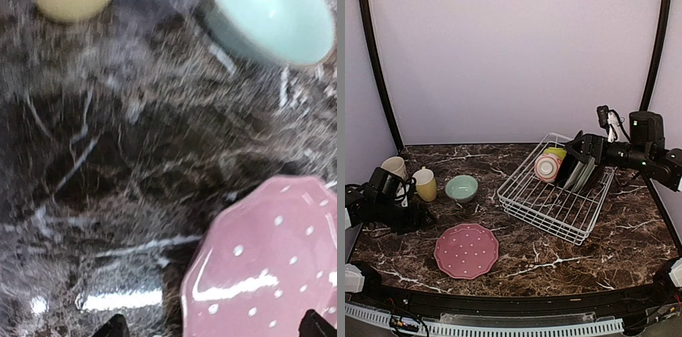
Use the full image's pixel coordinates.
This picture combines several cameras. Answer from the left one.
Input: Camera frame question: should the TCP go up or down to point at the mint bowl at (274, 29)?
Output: up
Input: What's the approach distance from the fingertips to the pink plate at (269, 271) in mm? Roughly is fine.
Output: 101mm
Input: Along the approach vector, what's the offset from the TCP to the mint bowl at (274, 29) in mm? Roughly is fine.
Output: 161mm
